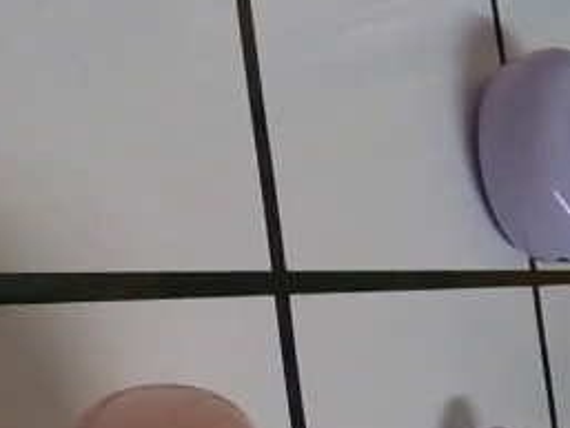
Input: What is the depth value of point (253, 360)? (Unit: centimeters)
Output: about 13.7 cm
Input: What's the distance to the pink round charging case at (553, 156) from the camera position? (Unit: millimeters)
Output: about 202 mm
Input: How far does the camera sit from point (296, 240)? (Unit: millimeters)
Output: about 152 mm
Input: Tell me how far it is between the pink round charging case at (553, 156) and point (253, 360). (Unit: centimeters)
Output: about 9.6 cm
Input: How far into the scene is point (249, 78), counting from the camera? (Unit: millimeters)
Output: about 151 mm
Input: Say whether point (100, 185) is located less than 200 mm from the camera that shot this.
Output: yes
